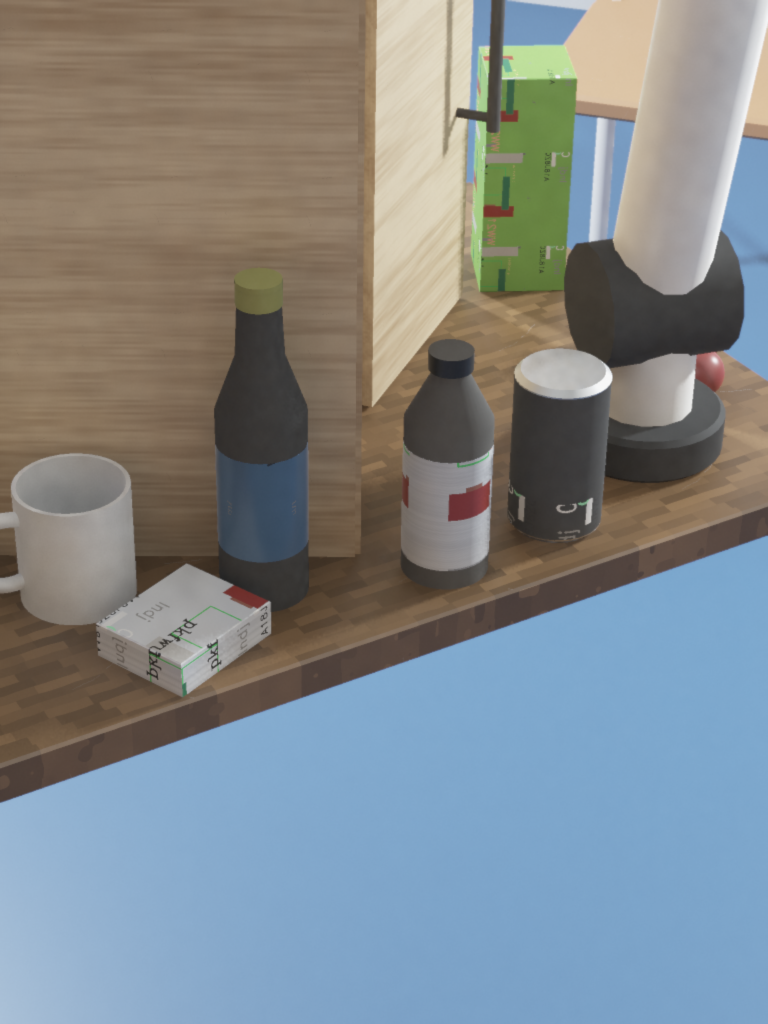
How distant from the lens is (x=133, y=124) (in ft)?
4.466

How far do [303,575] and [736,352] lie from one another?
2.023 meters

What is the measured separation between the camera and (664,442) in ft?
5.257

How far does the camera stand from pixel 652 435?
1.609 m

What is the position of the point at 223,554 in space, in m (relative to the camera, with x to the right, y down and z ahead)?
(-0.106, 0.028, 1.469)

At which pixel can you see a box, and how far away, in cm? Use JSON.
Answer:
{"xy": [184, 629], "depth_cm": 141.5}

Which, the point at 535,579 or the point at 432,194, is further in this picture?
the point at 432,194

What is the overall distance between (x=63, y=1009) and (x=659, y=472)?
957mm

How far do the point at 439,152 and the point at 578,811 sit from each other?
993 millimetres

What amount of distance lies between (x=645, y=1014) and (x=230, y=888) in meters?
0.460

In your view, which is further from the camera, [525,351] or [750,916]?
[750,916]

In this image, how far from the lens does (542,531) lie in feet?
5.067

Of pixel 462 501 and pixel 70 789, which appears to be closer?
pixel 462 501

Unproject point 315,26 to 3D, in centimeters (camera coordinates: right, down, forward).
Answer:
(-4.1, -28.9, 132.9)

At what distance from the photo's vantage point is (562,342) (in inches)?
70.86

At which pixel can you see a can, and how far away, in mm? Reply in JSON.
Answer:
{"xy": [558, 445], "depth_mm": 1505}

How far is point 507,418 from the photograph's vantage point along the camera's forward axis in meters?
1.696

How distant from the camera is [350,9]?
4.342 ft

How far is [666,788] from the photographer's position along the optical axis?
8.280ft
